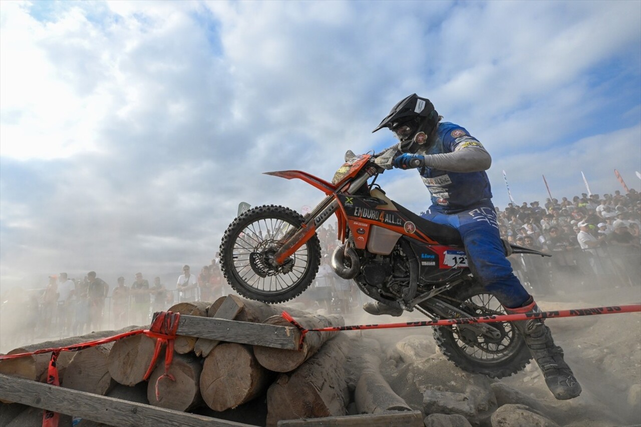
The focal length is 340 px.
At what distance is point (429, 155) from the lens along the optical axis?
314cm

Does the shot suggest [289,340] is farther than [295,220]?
No

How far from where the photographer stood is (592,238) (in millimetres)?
9531

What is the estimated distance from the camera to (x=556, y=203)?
43.8 ft

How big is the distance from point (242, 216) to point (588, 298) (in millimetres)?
9023

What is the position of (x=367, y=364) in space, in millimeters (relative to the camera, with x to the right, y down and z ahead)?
(561, 1788, 3982)

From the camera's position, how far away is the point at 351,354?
173 inches

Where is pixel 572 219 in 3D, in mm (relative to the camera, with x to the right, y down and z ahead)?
(8946, 196, 11938)

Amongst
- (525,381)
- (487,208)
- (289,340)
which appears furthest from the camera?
(525,381)

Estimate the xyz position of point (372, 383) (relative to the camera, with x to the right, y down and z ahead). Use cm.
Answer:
(47, 154, 303)

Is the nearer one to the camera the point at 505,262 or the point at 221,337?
the point at 221,337

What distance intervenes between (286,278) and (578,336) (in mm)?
4739

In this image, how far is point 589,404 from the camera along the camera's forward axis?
3.17m

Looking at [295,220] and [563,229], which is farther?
[563,229]

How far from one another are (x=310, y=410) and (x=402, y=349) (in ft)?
9.01

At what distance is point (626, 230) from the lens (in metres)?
9.27

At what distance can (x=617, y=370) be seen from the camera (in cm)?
410

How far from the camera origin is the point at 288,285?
3.61 m

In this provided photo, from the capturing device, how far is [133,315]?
484 inches

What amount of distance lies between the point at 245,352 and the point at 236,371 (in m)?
0.15

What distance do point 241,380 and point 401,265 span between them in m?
1.83

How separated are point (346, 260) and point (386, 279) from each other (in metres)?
0.45

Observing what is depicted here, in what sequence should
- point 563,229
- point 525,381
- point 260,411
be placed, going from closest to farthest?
1. point 260,411
2. point 525,381
3. point 563,229
